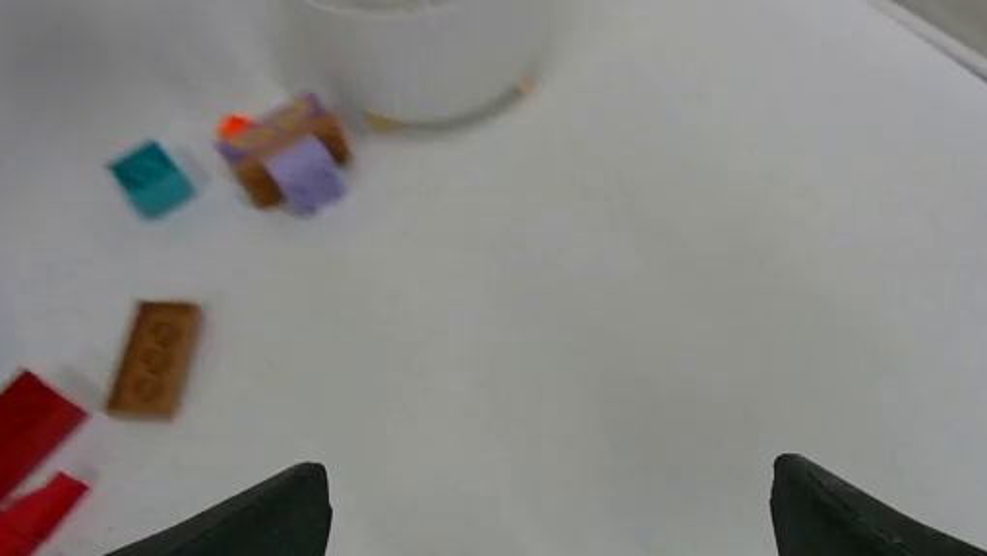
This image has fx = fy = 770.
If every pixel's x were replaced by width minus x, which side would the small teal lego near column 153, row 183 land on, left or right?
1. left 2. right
2
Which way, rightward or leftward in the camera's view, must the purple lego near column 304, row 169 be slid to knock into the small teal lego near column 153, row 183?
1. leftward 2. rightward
1
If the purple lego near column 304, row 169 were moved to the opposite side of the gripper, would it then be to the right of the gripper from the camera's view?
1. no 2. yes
2
